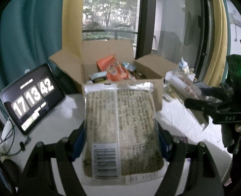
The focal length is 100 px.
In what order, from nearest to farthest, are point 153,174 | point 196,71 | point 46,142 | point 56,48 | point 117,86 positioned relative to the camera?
point 153,174 → point 117,86 → point 46,142 → point 56,48 → point 196,71

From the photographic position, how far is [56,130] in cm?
25.0

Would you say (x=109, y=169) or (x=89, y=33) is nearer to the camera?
(x=109, y=169)

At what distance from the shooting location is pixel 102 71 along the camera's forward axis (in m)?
0.420

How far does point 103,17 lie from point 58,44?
306 mm

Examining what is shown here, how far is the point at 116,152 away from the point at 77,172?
180 millimetres

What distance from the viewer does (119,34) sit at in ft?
1.565

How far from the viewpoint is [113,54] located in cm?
44.6

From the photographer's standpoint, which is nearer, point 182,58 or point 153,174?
point 153,174

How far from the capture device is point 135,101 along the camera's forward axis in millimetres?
119

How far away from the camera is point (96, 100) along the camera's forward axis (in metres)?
0.117

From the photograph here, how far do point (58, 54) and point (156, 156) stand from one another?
1.030ft

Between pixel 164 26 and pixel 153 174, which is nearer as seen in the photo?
pixel 153 174

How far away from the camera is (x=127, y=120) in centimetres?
10.4

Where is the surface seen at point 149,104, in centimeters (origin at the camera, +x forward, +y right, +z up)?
(11.6, 3.6, -0.8)

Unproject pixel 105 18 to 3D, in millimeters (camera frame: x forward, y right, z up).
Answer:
(394, -82, 437)

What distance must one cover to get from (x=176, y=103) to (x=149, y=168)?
42.2 centimetres

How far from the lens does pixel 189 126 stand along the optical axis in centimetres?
30.6

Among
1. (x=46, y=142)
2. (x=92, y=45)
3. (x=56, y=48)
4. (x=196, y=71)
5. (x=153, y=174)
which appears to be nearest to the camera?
(x=153, y=174)

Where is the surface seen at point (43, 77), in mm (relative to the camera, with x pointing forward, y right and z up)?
(284, -297, 76)

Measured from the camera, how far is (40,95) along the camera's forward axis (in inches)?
10.57

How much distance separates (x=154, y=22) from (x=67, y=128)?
64.7cm

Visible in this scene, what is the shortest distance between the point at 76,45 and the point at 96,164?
412mm
